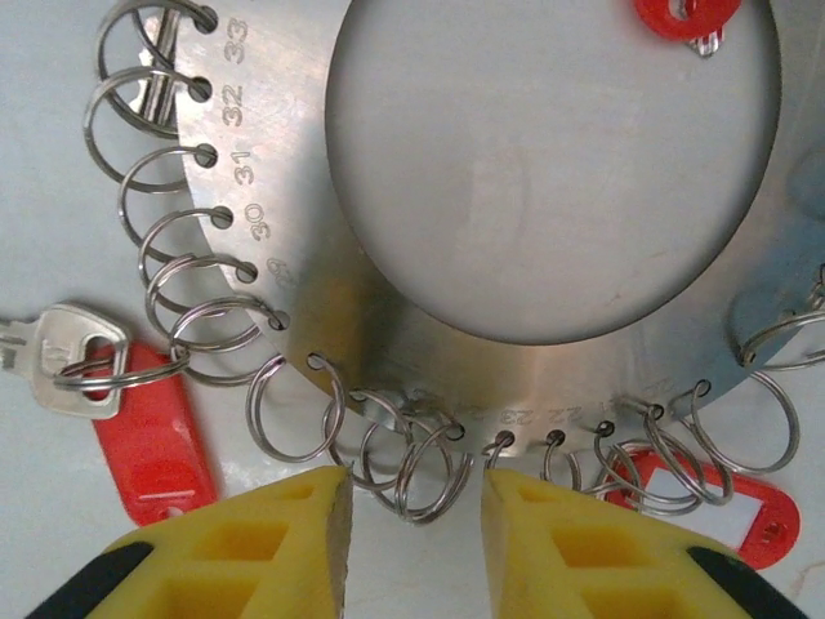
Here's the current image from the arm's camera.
| distance camera to the silver key at 63,355 | 0.108 m. |
| gripper-frame offset to the stamped number at 286,274 | Left by 0.027 m, then up by 0.032 m, then forward by 0.028 m. |
| jaw alignment to the silver key at 63,355 | Left by 0.076 m, then up by 0.015 m. |
| sideways and up-down gripper shift to the red tag at 691,19 | Right by 0.051 m, then up by 0.079 m. |
| remaining stroke from the fingertips to the red tag at 691,19 | 0.041 m. |
